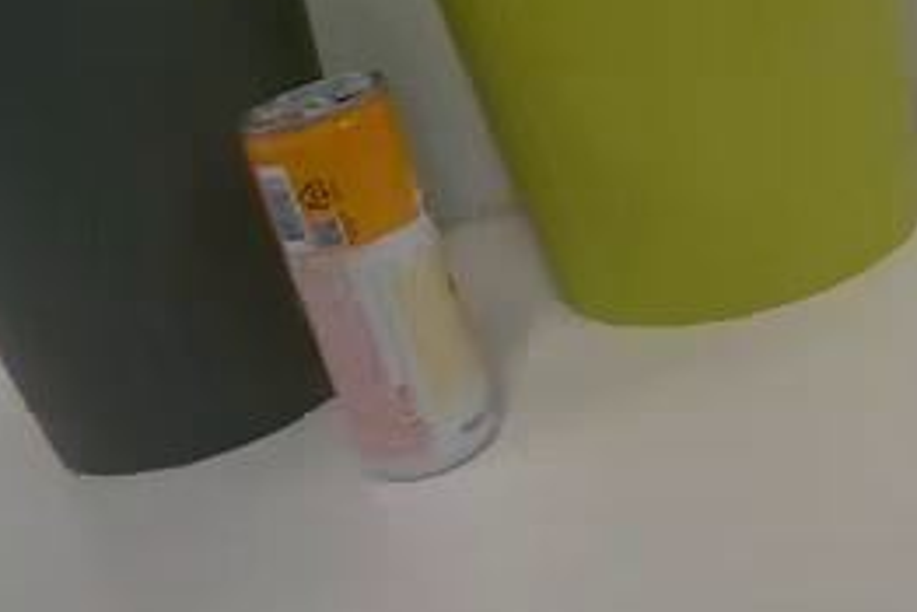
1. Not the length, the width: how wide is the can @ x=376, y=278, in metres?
It's about 0.050 metres across.
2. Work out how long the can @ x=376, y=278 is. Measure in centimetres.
Probably 13.9 centimetres.
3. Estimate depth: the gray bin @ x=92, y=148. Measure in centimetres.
48.9 centimetres from the camera.
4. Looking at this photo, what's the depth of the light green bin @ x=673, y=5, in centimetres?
The camera is 46.5 centimetres from the light green bin @ x=673, y=5.
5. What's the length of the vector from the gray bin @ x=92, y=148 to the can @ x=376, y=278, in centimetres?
Somewhere around 12.2 centimetres.
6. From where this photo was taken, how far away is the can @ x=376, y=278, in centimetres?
Roughly 44.7 centimetres from the viewpoint.
